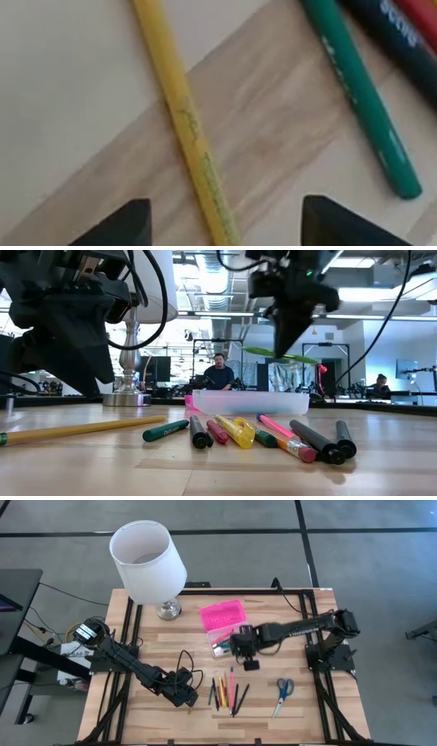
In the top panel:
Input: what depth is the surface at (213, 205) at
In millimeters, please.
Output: 145mm
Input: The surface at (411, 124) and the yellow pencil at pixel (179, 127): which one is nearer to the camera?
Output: the yellow pencil at pixel (179, 127)
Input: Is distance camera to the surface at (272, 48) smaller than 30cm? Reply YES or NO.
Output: YES
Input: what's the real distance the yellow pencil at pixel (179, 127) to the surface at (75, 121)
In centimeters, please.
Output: 2.8cm
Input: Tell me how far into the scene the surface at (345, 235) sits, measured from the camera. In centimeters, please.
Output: 8.7cm
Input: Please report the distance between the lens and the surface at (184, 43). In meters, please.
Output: 0.146m
